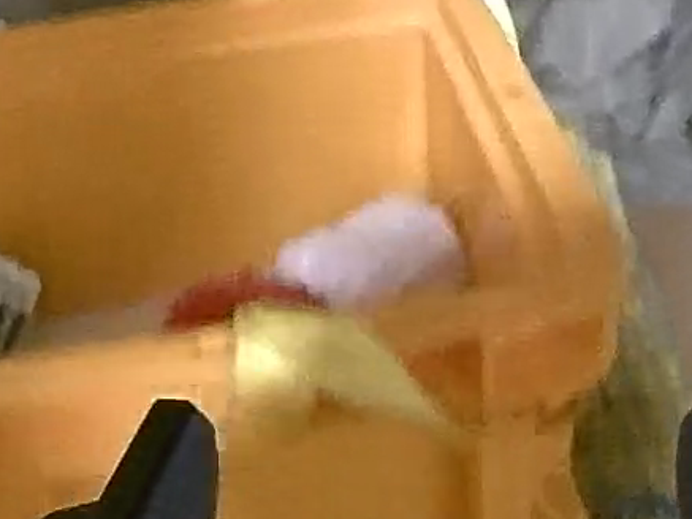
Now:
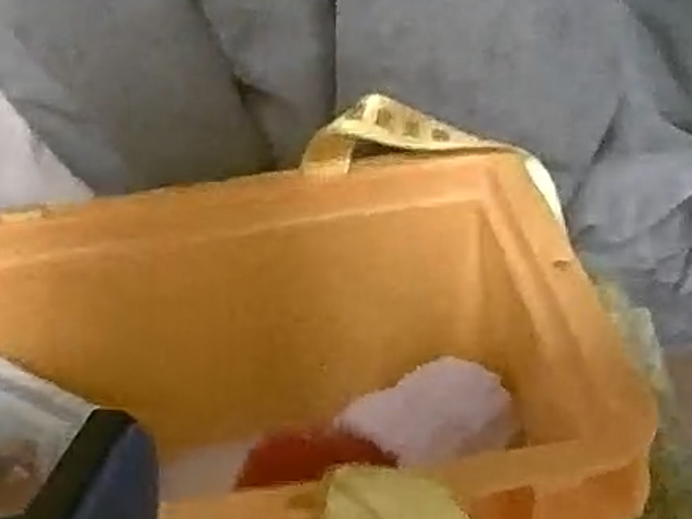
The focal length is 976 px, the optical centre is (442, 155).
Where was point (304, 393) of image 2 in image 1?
[231, 236]
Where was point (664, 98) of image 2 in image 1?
out of view
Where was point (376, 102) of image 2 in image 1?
out of view
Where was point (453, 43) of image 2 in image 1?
out of view
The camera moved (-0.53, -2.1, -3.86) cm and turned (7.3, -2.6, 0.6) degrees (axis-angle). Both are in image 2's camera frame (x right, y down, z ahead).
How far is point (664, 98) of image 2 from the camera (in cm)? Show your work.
Match in image 1: out of view, so can't triangulate
Depth ~ 53.4 cm
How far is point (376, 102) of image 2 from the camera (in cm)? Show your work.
Match in image 1: out of view, so can't triangulate
Depth ~ 40.0 cm
